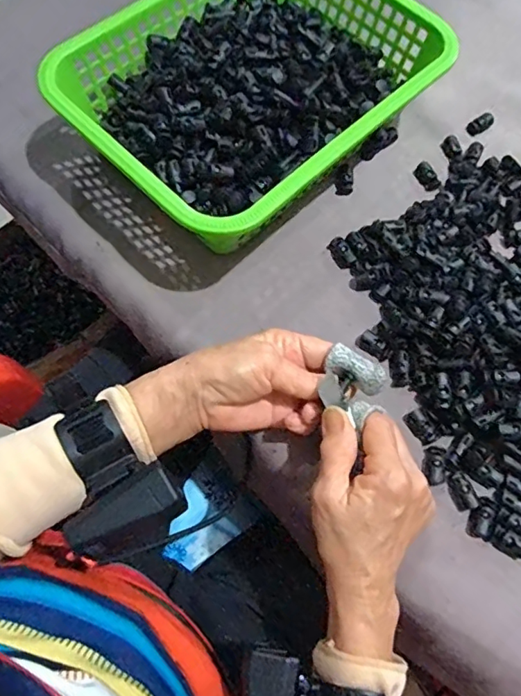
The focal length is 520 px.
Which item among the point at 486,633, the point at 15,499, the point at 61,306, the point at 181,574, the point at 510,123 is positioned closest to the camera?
the point at 15,499

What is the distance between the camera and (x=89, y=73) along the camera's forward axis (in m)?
0.431

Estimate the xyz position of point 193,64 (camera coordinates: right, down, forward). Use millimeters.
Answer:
(-55, -233, 432)

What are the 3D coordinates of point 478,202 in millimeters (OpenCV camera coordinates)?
(190, -126, 450)

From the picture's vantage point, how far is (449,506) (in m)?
0.367

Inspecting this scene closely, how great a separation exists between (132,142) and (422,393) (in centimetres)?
30.4

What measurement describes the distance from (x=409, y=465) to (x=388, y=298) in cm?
14.9

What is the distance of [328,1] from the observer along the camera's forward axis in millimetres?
497

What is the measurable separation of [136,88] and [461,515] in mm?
427

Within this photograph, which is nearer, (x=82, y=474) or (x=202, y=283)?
(x=82, y=474)

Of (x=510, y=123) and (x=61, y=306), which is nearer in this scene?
(x=510, y=123)

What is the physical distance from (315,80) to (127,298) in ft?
0.763

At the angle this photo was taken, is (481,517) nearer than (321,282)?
Yes

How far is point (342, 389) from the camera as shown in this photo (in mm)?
351

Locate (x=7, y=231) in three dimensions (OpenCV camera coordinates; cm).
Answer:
(-39.9, -18.2, 82.4)

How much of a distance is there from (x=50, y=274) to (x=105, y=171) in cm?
38.8

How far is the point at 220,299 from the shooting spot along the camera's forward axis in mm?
420

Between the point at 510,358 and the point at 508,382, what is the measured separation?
1.9cm

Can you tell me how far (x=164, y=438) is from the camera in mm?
343

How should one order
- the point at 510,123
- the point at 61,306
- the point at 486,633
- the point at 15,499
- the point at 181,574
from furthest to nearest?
1. the point at 61,306
2. the point at 510,123
3. the point at 181,574
4. the point at 486,633
5. the point at 15,499

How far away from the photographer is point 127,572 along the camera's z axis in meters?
0.381

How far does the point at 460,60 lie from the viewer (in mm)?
540

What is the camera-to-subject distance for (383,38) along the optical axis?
478 mm
